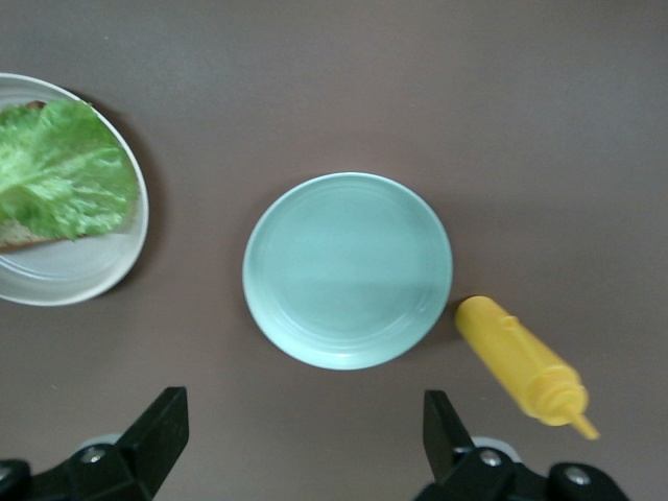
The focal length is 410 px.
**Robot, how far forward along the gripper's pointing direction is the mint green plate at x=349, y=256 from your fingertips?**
~9 inches

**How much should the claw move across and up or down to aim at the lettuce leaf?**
Left 8 inches / up 4 inches

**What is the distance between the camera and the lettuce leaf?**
~13 inches

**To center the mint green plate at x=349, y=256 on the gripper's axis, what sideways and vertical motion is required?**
Right 1 inch / up 1 inch

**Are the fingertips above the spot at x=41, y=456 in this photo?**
Yes

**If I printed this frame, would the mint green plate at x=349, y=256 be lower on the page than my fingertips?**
No

